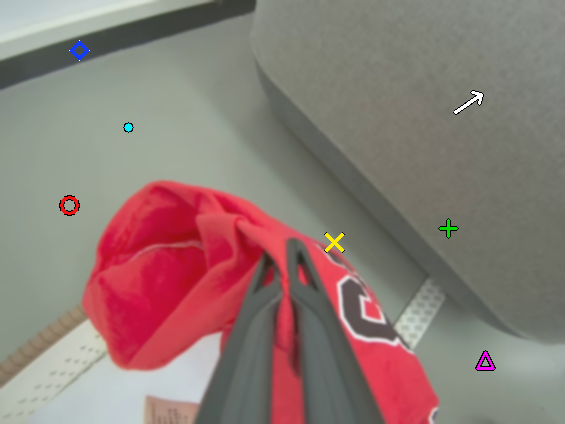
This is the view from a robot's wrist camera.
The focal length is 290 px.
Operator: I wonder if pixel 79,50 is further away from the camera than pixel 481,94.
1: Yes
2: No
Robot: 1
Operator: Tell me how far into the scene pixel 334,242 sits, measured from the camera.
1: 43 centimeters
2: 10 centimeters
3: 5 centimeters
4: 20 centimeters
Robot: 1
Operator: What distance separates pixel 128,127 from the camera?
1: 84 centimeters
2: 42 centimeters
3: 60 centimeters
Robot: 2
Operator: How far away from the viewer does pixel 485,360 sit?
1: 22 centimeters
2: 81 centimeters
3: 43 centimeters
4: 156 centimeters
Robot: 3
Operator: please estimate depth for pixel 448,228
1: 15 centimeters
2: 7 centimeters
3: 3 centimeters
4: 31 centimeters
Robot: 4
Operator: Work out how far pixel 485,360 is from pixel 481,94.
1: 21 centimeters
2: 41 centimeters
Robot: 2
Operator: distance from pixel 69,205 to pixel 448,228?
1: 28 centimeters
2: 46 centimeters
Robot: 2
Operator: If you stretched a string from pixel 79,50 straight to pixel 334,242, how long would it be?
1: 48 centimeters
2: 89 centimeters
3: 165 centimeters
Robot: 1
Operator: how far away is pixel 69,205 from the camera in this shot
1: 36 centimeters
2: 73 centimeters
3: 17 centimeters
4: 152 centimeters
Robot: 1
